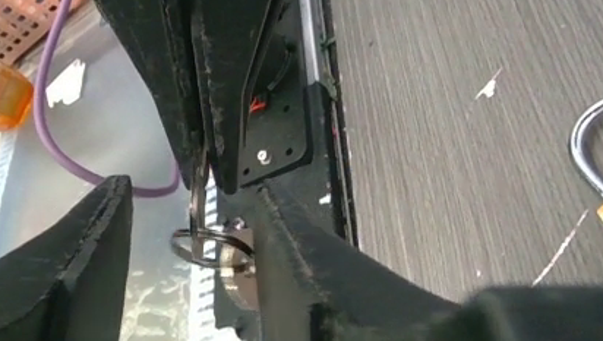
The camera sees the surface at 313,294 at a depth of 3.2 in.
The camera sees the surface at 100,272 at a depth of 4.0 in.
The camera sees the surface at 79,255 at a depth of 3.6 in.
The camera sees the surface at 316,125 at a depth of 18.5 in.
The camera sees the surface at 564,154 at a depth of 14.0 in.
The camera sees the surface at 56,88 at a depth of 30.2 in.
